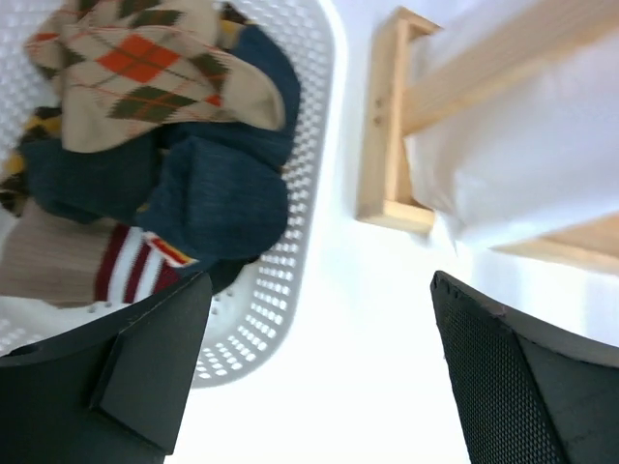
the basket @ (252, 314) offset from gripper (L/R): Left by 55 millimetres.
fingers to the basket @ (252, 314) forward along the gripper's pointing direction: 75 millimetres.
